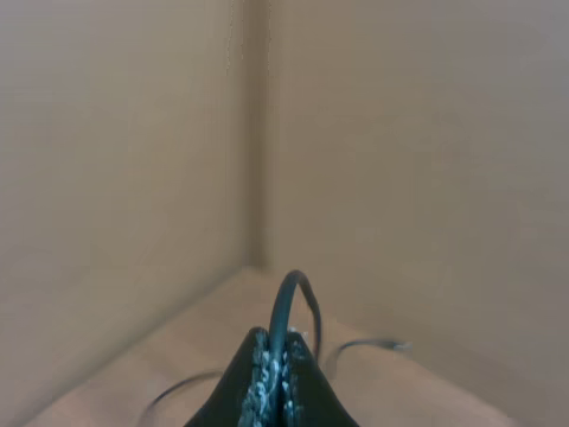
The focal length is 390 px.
Q: Work out how far the point at (x=23, y=356) is from the point at (x=14, y=74). In millimeters, please. Roughly is fine.
A: 361
Q: what is distance of the point at (x=193, y=342) to the camera
In millimeters, please. Roughly is fine.
A: 637
Q: I want to know how far the point at (x=14, y=74) is from the camera. In millimeters, please. Roughly is fine.
A: 396
Q: quick q: the point at (x=359, y=228) farther from cam than the point at (x=273, y=231)? Yes or no?
A: No
Q: Can you tell how far the point at (x=429, y=52) is from the camera in millimeters? Roughly is fine.
A: 419
Q: What is the depth value of the point at (x=23, y=356) in millimeters? Roughly is fine.
A: 506
Q: How far from the camera would you say the point at (x=275, y=150) is in millimeters? Roughly is fine.
A: 634
